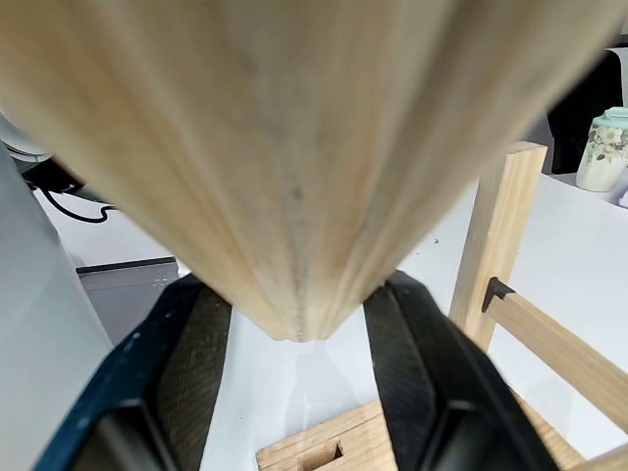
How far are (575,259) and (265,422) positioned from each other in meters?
0.484

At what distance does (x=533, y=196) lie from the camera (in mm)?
205

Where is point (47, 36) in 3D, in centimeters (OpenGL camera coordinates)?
(-4.6, 3.8, -5.1)

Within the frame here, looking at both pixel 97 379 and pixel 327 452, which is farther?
pixel 327 452

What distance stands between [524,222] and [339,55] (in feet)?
0.725

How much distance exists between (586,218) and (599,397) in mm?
508

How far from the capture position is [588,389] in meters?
0.168

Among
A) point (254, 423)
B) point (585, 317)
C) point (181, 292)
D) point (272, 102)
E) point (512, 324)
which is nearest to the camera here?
point (272, 102)

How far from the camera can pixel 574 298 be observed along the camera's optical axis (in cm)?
37.8

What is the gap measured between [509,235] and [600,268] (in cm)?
33.9

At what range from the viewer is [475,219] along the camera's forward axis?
0.705 feet

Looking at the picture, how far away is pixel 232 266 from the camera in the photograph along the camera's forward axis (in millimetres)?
66

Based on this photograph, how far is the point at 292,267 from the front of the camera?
0.213 ft

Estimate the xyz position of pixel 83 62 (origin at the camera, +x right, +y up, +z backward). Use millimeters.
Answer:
(-39, 33, -52)

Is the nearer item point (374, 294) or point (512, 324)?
point (374, 294)

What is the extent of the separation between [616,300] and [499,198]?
322 millimetres

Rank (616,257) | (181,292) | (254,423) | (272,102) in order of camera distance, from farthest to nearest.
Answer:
1. (616,257)
2. (254,423)
3. (181,292)
4. (272,102)

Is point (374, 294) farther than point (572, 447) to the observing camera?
No

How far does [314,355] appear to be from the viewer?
34.7 centimetres

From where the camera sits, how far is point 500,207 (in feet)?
0.660

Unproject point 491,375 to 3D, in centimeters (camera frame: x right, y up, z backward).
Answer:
(3.4, -2.3, -5.5)

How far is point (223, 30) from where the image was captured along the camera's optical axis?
48mm

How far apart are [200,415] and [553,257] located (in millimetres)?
545
